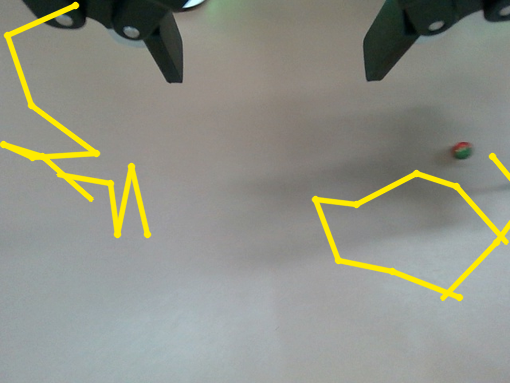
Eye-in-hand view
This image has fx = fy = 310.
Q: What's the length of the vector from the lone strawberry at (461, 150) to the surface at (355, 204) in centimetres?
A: 25.5
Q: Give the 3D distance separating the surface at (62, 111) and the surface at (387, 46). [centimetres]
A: 61.1
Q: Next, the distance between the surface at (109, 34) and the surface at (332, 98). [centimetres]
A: 48.3
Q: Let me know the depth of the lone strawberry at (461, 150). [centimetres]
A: 60.4
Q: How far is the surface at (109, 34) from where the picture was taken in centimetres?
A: 63.9
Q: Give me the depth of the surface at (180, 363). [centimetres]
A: 44.4
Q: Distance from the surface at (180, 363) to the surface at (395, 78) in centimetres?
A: 68.3
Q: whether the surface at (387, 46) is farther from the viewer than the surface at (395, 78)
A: No.
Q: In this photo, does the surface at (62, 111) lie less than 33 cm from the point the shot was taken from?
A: No.
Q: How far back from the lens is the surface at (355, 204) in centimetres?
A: 55.6
